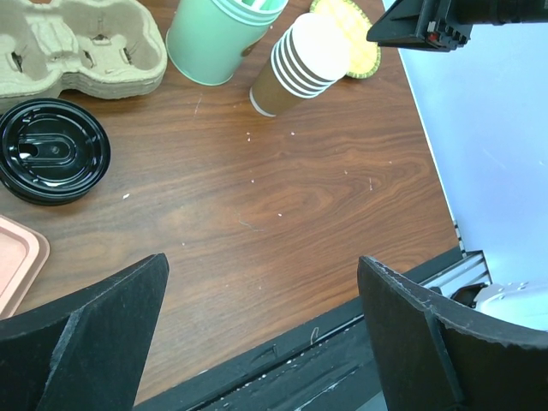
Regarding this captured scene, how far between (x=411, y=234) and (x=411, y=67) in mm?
409

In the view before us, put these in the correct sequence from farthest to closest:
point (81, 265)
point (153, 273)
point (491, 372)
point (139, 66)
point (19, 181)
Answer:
point (139, 66)
point (81, 265)
point (19, 181)
point (153, 273)
point (491, 372)

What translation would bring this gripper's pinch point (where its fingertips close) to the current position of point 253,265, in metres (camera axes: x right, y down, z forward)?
(-0.027, 0.054, 0.315)

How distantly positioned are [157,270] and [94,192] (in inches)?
11.51

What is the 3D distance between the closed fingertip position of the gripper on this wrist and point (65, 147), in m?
0.275

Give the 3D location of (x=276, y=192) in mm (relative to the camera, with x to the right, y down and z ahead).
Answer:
(-4, -24, 508)

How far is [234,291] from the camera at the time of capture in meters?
0.441

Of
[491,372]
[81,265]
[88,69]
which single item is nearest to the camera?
[491,372]

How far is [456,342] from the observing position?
6.8 centimetres

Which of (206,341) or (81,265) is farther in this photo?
(206,341)

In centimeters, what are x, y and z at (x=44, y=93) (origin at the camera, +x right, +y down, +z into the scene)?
(-22.4, -10.9, 31.4)

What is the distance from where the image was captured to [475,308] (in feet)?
1.514

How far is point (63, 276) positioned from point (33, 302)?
3.4 centimetres

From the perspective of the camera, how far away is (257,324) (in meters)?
0.448

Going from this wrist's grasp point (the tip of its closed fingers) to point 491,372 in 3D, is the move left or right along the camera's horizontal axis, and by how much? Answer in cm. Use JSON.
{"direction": "right", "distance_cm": 4.5}

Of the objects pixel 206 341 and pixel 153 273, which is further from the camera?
pixel 206 341

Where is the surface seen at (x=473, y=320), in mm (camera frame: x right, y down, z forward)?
(47, 27, 80)

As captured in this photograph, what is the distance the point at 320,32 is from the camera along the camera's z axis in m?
0.427

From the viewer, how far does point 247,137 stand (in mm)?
501

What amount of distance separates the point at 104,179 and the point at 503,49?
0.757 metres

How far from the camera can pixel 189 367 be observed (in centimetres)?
39.3

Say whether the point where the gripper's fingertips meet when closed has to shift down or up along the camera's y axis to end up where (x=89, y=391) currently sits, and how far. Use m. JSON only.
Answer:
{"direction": "down", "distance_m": 0.024}

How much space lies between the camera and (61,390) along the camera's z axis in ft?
0.251

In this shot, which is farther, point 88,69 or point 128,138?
point 128,138

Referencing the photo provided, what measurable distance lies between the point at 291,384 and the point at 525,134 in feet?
2.101

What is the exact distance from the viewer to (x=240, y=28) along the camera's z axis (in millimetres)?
376
